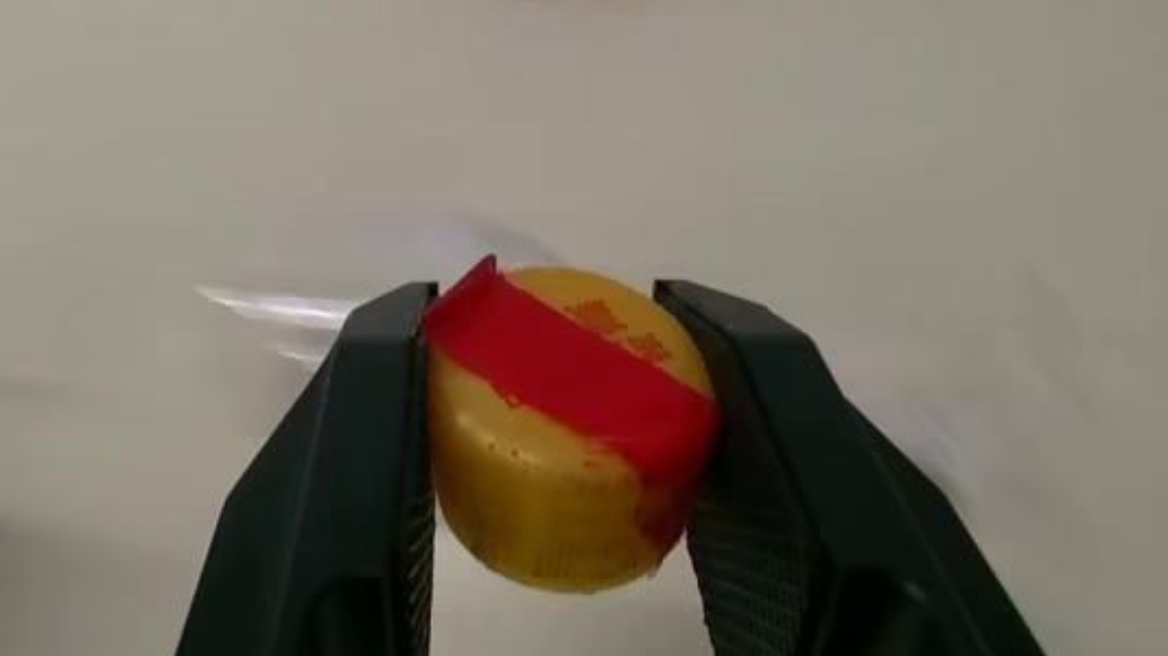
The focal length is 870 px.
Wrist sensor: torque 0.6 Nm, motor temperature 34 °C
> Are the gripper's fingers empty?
No, they are closed around an object.
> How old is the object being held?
Can't tell from the photo.
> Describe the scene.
Two dark gripper fingers hold a rounded yellow object with a red band running diagonally across it. Behind it is a plain, pale surface with some blurry, shiny reflections.
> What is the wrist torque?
0.6 Nm
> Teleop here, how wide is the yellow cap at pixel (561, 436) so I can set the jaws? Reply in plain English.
To grasp the yellow cap at pixel (561, 436), the gripper must open about 24 millimetres.
